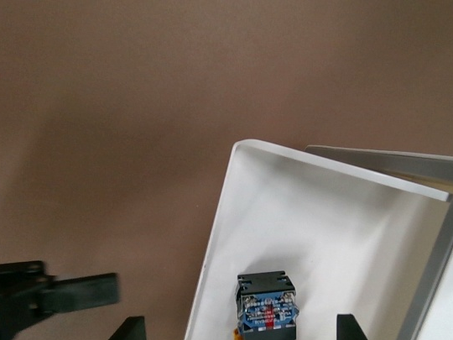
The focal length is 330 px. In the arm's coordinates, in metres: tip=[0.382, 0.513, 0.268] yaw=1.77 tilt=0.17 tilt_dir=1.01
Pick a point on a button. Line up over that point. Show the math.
Button: pixel (265, 337)
Where the gripper would land: (236, 275)
Error right in the image ≈ 0.016 m
Error up in the image ≈ -0.034 m
Image right, in the arm's axes = (cos(yaw), sin(yaw)) = (cos(1.77), sin(1.77)) = (-0.198, 0.980)
Image up, in the arm's axes = (-sin(yaw), cos(yaw)) = (-0.980, -0.198)
Move = error right × image right + error up × image up = 0.016 × (-0.198, 0.980) + (-0.034) × (-0.980, -0.198) = (0.030, 0.022) m
Goal = tip + move = (0.382, 0.513) + (0.030, 0.022) = (0.412, 0.535) m
Length of the move = √(0.030² + 0.022²) = 0.037 m
Lined up already (within 0.02 m)? 0.037 ≥ 0.02, so no
